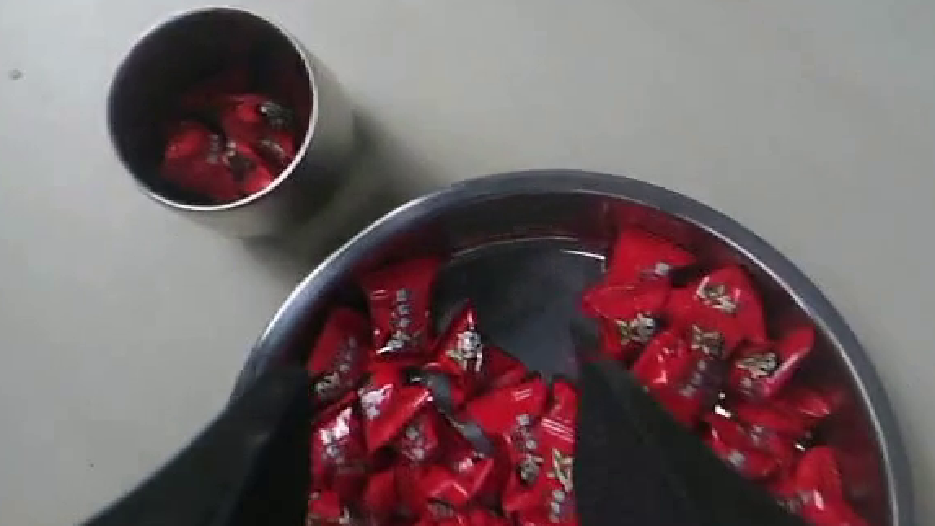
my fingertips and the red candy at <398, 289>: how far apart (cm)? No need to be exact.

18

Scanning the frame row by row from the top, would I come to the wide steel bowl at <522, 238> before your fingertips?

yes

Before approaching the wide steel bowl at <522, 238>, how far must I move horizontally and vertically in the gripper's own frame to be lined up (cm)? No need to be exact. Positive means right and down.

3, 5

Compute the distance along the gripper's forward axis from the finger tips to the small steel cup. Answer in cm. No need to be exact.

17

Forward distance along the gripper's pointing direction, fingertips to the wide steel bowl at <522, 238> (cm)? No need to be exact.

18

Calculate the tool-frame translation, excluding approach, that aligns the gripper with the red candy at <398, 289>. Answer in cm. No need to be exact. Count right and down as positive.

-2, 6

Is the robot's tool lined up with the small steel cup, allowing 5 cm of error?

no

